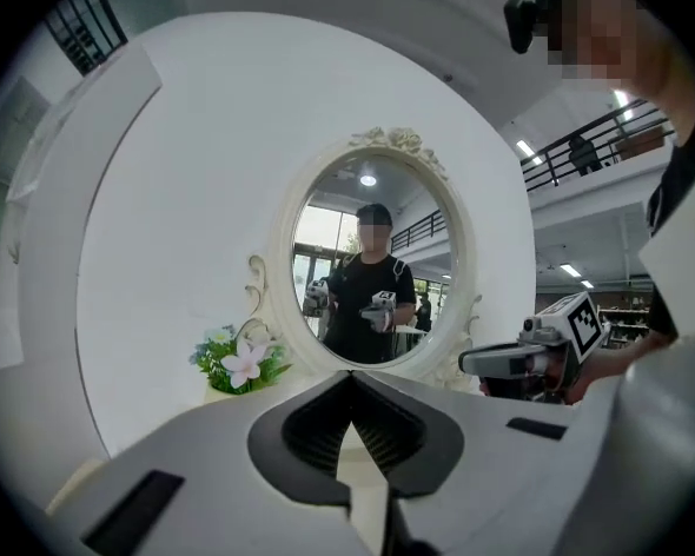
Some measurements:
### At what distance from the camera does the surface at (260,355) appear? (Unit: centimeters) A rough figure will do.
26 cm.

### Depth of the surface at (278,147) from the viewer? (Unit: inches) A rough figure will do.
15 in.

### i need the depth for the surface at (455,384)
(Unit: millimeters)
413 mm.

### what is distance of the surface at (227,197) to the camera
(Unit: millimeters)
358 mm.

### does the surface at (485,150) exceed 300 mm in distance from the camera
Yes.

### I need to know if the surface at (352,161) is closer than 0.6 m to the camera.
Yes.

